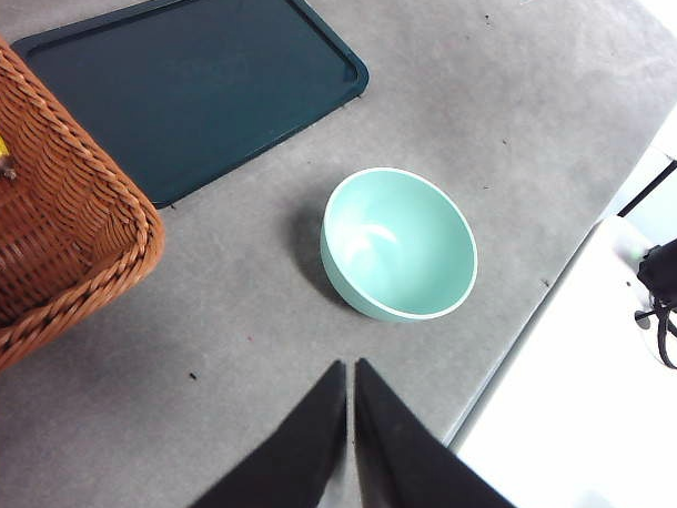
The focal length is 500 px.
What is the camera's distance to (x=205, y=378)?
32.3 cm

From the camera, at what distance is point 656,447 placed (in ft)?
1.39

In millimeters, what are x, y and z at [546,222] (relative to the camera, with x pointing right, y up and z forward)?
(208, 32, 501)

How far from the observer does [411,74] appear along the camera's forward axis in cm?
52.6

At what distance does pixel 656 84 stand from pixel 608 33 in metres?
0.10

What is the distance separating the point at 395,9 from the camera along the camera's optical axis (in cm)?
56.4

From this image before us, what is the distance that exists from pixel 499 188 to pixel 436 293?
0.584 ft

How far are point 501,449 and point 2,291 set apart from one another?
1.131ft

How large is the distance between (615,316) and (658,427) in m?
0.10

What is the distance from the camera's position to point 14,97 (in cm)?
30.1

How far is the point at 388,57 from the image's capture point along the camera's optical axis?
52.4 cm

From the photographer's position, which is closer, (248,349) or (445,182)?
(248,349)

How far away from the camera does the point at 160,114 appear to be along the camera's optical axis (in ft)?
1.29

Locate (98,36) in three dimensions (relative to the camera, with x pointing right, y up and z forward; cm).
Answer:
(-18.9, 17.2, 40.3)

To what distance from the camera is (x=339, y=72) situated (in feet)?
1.59

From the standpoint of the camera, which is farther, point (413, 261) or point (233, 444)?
point (413, 261)

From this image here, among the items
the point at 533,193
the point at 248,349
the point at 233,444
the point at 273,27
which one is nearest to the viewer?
the point at 233,444

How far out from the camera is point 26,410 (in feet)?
0.93

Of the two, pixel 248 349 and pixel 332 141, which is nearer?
pixel 248 349

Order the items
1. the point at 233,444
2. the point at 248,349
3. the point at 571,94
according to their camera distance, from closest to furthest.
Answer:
the point at 233,444, the point at 248,349, the point at 571,94

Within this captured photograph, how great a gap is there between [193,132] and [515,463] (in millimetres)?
349

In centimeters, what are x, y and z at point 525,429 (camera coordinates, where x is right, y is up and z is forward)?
(14.4, -13.5, 38.6)

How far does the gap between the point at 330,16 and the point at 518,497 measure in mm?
469
